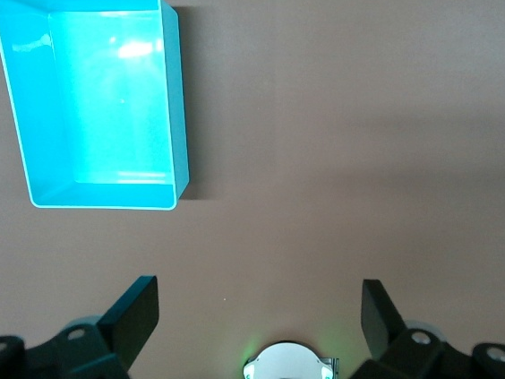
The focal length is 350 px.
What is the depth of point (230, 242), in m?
0.668
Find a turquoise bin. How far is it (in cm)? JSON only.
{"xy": [91, 56], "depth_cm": 59.0}
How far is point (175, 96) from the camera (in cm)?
55.5
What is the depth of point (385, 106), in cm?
59.1
